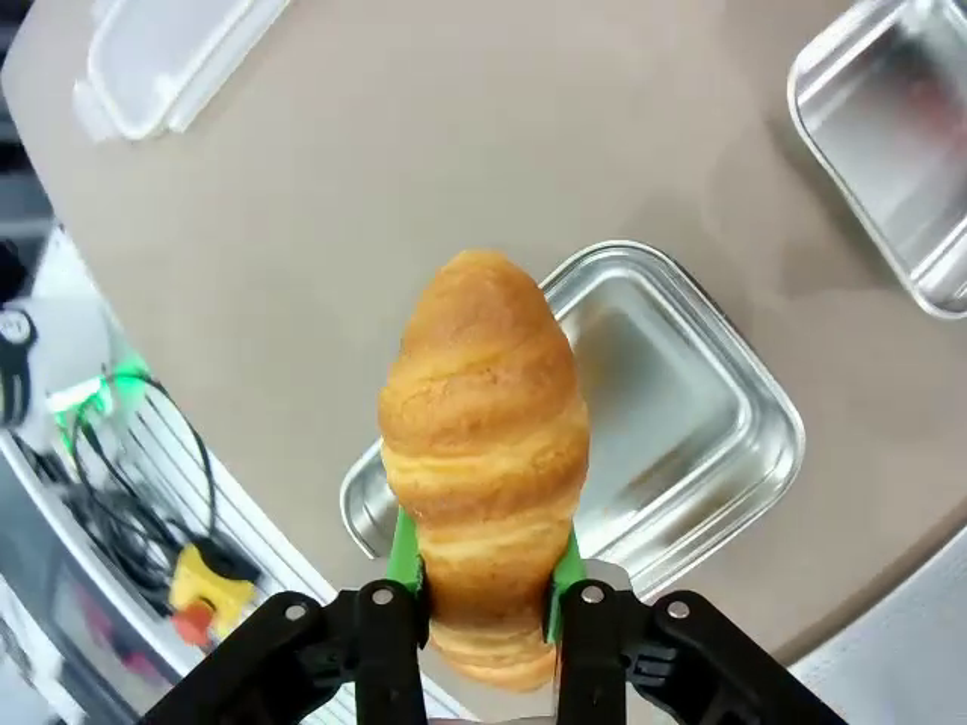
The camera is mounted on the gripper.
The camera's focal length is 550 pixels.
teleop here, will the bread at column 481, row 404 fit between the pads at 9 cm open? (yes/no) Yes.
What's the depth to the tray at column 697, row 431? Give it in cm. ~24.6 cm.
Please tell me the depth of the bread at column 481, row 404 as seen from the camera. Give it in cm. ~10.5 cm.
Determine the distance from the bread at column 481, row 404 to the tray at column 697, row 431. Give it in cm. ~17.5 cm.
